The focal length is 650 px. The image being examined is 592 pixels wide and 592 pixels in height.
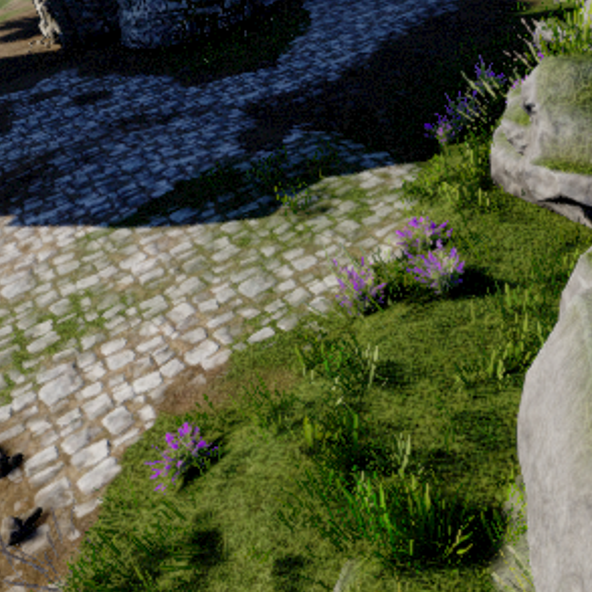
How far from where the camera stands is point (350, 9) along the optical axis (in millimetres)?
20573

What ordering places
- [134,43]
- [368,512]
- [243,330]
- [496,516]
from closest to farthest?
[496,516] → [368,512] → [243,330] → [134,43]

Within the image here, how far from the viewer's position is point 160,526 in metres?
6.06

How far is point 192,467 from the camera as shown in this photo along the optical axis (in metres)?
6.85

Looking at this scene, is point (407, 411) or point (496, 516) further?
point (407, 411)

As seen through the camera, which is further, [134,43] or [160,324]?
[134,43]

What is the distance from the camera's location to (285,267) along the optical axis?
9399 mm

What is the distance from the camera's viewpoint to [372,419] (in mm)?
6199

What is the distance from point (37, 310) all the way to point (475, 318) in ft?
21.1

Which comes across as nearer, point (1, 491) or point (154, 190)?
point (1, 491)

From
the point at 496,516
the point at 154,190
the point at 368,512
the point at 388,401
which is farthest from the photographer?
the point at 154,190

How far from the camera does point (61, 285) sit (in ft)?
33.8

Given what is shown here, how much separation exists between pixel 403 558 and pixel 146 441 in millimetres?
3389

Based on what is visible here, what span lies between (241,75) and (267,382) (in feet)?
39.2

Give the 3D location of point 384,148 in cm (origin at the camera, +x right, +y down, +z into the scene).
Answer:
(174, -286, 1216)

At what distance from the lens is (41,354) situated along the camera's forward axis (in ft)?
29.8

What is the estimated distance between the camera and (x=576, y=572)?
2.61m

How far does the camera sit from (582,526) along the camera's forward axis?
267 centimetres

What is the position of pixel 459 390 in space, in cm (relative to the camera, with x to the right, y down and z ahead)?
(160, 91, 620)

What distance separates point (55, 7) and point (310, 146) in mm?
15211

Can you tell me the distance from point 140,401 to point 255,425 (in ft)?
6.72

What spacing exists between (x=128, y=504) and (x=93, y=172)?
8.46 meters

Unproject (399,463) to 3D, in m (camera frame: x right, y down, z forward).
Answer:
(0.88, 1.37, 5.41)
